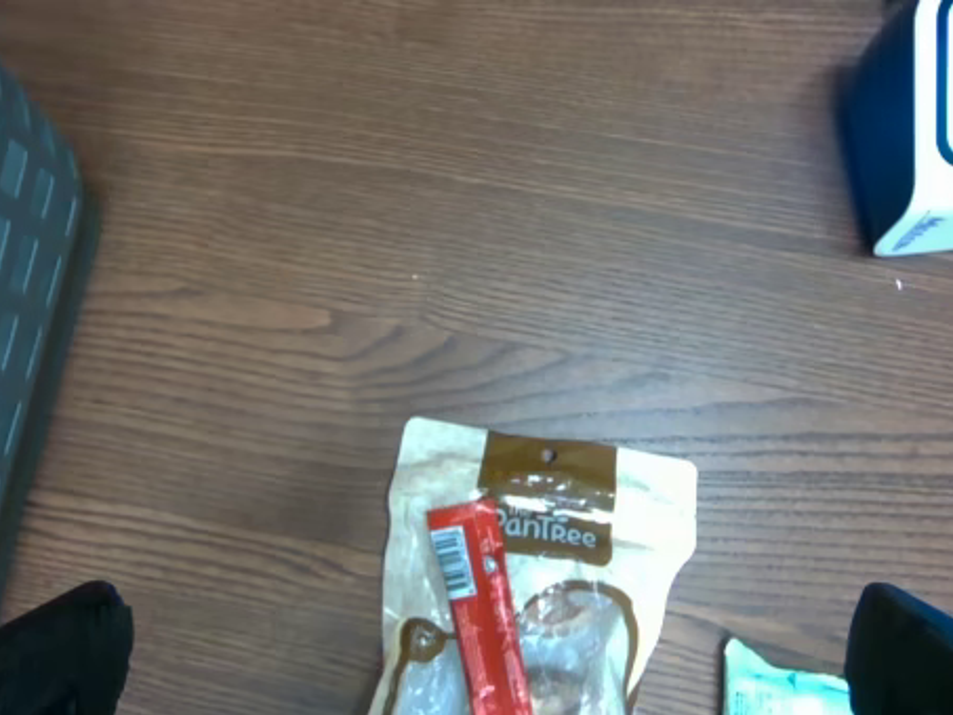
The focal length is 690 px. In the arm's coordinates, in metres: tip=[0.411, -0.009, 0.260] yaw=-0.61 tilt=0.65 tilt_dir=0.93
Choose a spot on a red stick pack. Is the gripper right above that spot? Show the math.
Red stick pack: at (465, 526)
Going straight down, the gripper lands at: (462, 548)
Error right in the image ≈ 0.001 m
Error up in the image ≈ 0.011 m
Image right, in the arm's axes = (cos(yaw), sin(yaw)) = (cos(-0.61), sin(-0.61)) = (0.820, -0.573)
Image up, in the arm's axes = (-sin(yaw), cos(yaw)) = (0.573, 0.820)
Move = error right × image right + error up × image up = 0.001 × (0.820, -0.573) + 0.011 × (0.573, 0.820) = (0.007, 0.008) m
Target = tip + move = (0.411, -0.009) + (0.007, 0.008) = (0.418, -0.001) m
Length of the move = √(0.007² + 0.008²) = 0.011 m
Lined up (within 0.02 m)? 0.011 < 0.02, so yes
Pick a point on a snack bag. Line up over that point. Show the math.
Snack bag: at (596, 503)
Going straight down, the gripper lands at: (462, 548)
Error right in the image ≈ 0.066 m
Error up in the image ≈ 0.022 m
Image right, in the arm's axes = (cos(yaw), sin(yaw)) = (cos(-0.61), sin(-0.61)) = (0.820, -0.573)
Image up, in the arm's axes = (-sin(yaw), cos(yaw)) = (0.573, 0.820)
Move = error right × image right + error up × image up = 0.066 × (0.820, -0.573) + 0.022 × (0.573, 0.820) = (0.067, -0.020) m
Target = tip + move = (0.411, -0.009) + (0.067, -0.020) = (0.478, -0.029) m
Length of the move = √(0.067² + (-0.020)²) = 0.070 m
Lined up already (within 0.02 m)? 0.070 ≥ 0.02, so no
